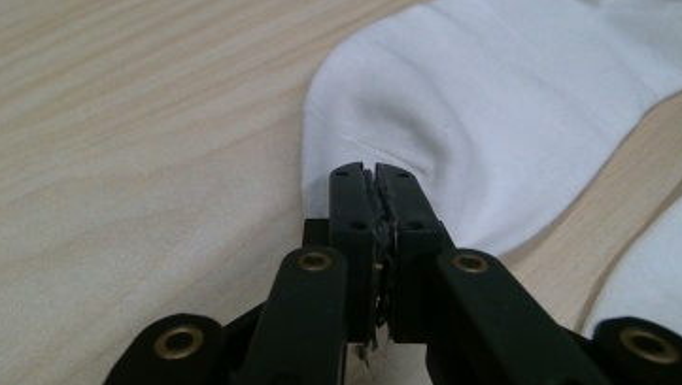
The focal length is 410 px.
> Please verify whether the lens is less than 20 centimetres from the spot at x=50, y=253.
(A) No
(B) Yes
(B) Yes
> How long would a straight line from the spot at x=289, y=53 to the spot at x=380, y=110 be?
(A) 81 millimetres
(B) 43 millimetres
(B) 43 millimetres
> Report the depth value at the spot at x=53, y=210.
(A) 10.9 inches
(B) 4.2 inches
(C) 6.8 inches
(B) 4.2 inches
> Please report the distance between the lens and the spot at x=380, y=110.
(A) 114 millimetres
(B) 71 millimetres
(A) 114 millimetres
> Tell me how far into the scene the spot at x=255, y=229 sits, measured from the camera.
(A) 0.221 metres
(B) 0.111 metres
(B) 0.111 metres
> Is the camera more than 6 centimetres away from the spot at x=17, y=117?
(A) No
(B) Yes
(B) Yes
